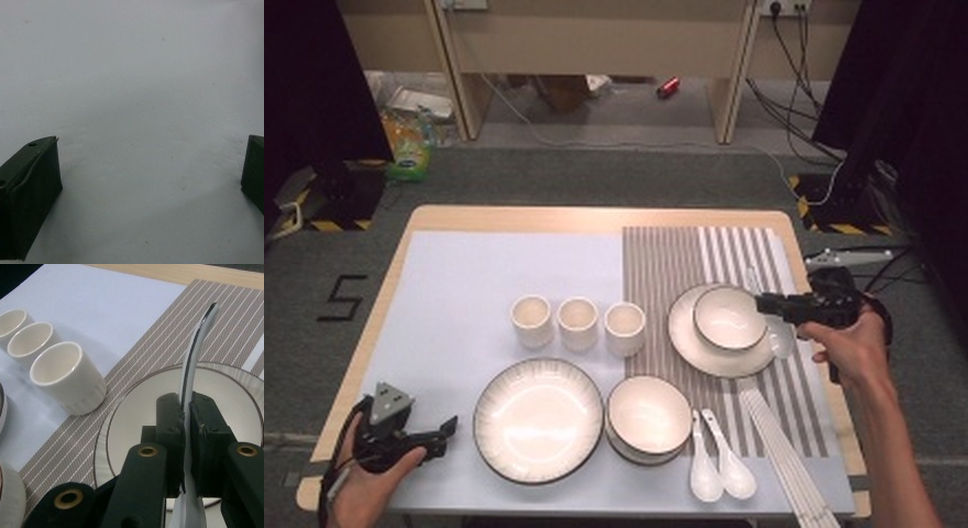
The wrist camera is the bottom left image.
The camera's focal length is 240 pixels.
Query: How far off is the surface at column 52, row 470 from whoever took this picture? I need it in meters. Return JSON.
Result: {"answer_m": 0.277}
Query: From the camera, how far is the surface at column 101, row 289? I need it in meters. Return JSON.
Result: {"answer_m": 0.464}
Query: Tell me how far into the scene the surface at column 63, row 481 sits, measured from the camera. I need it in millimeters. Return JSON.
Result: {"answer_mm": 265}
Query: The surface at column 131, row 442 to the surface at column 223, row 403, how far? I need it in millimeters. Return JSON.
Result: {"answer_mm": 84}
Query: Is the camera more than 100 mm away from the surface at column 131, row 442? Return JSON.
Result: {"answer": true}
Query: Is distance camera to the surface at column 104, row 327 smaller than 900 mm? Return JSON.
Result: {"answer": true}
